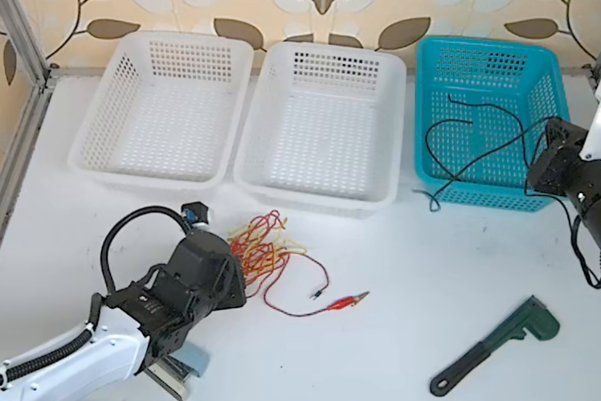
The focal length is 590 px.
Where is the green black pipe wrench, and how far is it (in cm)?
(533, 315), 88.4 cm
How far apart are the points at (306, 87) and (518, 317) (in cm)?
55.3
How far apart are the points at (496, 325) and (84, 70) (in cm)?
90.8
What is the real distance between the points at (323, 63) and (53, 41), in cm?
55.5
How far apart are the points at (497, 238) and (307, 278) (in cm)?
33.1
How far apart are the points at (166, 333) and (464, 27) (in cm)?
84.5
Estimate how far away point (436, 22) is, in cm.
116.3
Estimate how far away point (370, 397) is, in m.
0.83
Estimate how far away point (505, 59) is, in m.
1.14
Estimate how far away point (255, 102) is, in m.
1.04
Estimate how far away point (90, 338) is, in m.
0.55
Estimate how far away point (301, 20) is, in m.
1.16
